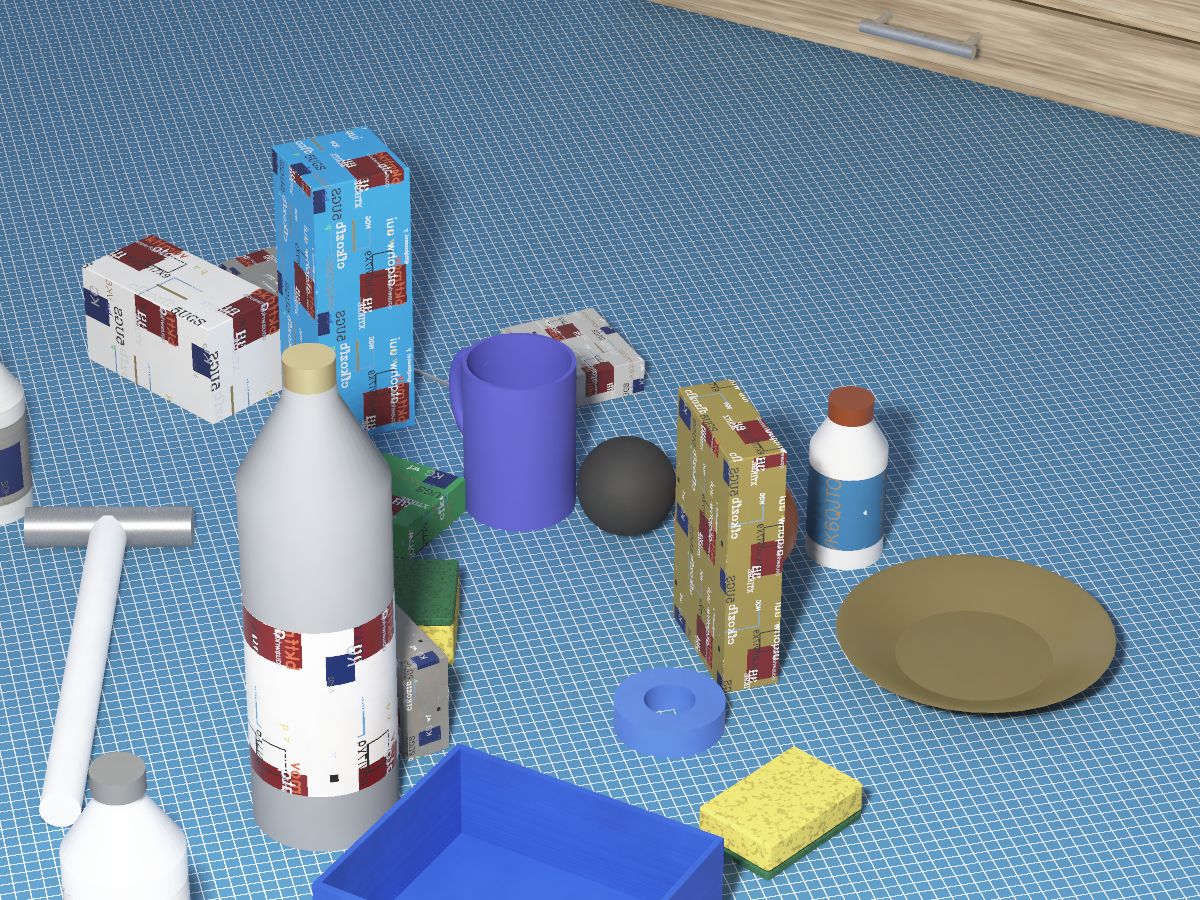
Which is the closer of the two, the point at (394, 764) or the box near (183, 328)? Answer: The point at (394, 764)
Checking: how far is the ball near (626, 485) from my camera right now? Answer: ~2.39 meters
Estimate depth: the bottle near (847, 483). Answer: ~2.37 meters
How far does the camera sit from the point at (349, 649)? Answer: ~2.07 meters
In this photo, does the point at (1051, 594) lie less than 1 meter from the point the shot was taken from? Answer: No
